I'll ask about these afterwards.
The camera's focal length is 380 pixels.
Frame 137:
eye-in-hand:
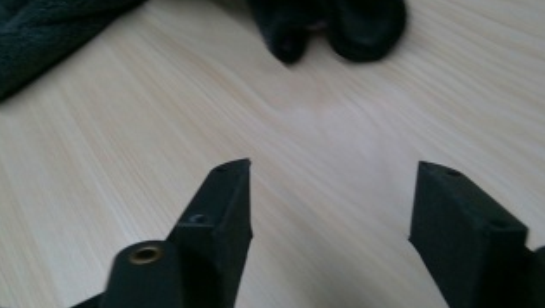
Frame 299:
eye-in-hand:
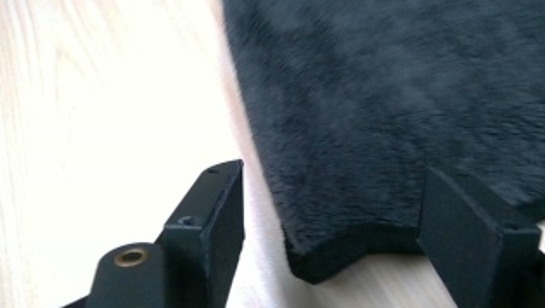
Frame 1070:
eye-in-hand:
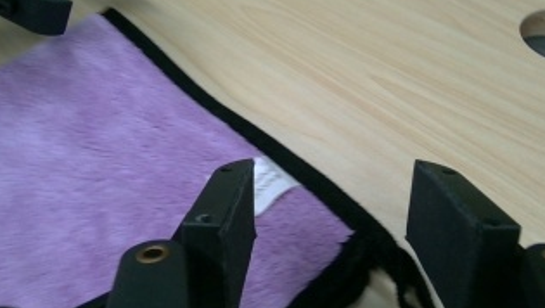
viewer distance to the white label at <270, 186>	14.8 centimeters
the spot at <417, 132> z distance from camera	17.0 centimeters
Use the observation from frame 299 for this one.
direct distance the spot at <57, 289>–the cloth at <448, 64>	18.2 centimeters
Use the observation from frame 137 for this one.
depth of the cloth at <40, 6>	23.5 centimeters
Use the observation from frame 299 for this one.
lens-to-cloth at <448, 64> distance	16.5 centimeters
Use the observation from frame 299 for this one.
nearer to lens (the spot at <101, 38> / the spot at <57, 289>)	The spot at <57, 289>
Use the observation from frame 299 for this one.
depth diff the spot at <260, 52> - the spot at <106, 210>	2.6 centimeters
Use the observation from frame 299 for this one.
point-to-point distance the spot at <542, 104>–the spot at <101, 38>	21.1 centimeters
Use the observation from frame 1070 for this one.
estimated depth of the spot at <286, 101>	18.9 centimeters
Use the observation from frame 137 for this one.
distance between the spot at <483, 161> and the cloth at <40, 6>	26.1 centimeters
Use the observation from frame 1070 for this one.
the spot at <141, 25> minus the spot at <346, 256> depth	10.8 centimeters
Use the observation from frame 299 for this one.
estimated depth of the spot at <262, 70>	17.4 centimeters
